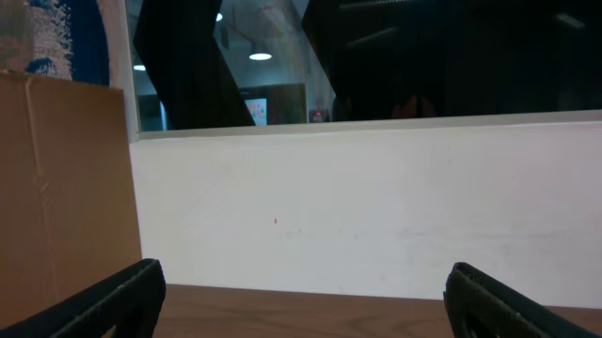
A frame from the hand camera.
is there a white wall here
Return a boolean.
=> True
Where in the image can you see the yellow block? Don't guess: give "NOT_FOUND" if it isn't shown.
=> NOT_FOUND
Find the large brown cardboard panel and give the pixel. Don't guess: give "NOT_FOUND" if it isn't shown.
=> (55, 188)
